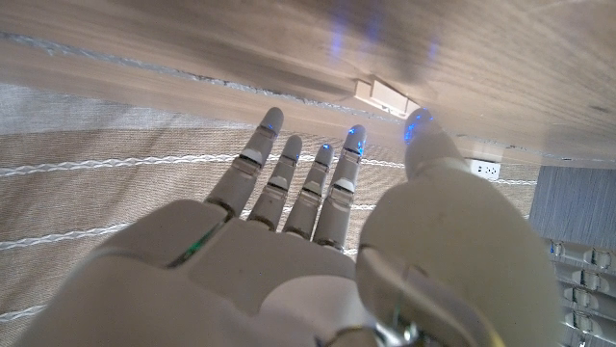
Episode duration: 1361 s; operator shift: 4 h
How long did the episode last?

1361 s

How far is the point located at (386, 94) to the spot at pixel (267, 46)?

My estimate is 78mm.

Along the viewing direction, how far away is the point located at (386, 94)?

The camera is 139mm from the point located at (386, 94).

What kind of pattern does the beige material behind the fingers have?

White braided-looking stripes

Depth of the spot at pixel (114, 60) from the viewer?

Somewhere near 156mm.

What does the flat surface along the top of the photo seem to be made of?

It seems to be wood or a wood-look laminate.

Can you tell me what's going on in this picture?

A pale robotic hand with blue lights on its fingertips reaches toward a small cream-coloured object on a wood-look surface, with a beige striped fabric beyond.

